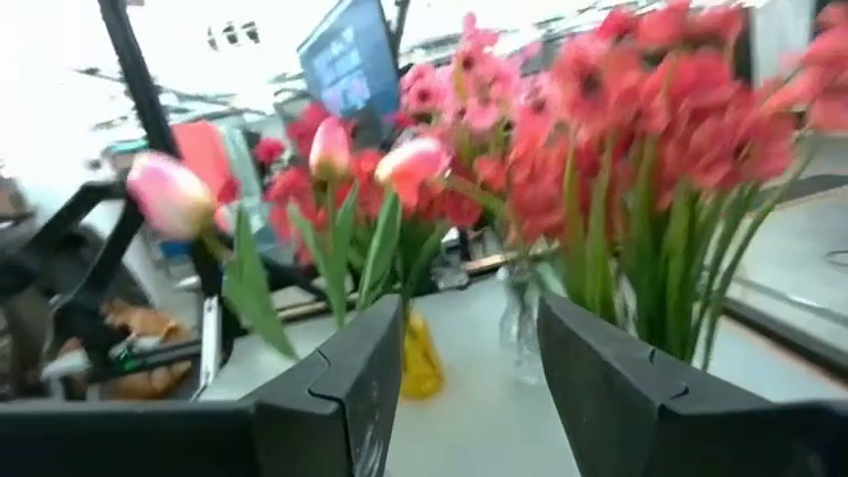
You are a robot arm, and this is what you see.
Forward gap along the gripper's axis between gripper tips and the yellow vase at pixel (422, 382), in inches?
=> roughly 12.7 in
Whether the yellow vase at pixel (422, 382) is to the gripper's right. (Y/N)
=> N
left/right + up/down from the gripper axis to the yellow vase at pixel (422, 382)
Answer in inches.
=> 0.8 in to the left, 11.1 in down
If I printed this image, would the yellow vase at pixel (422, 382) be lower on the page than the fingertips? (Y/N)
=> Y
